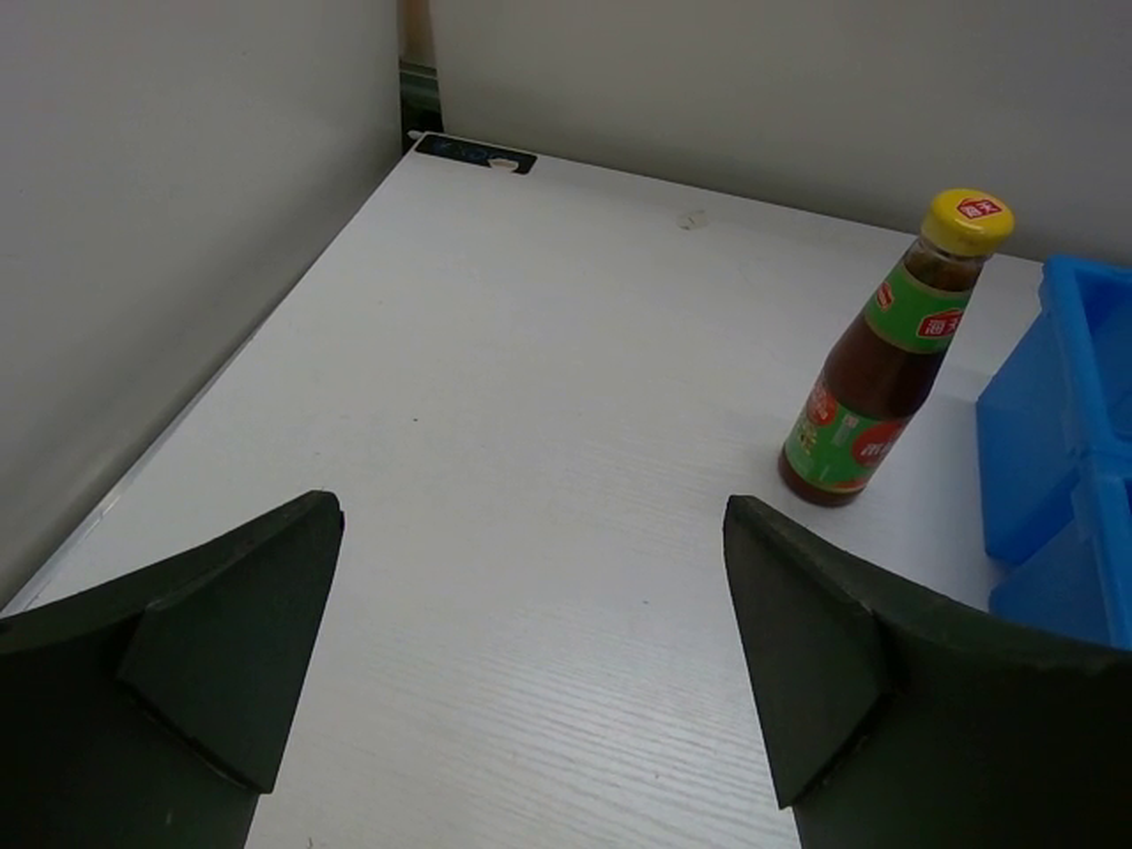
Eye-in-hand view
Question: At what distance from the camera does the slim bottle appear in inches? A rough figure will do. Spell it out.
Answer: Thirteen inches

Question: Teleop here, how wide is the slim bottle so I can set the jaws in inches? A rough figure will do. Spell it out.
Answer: Two inches

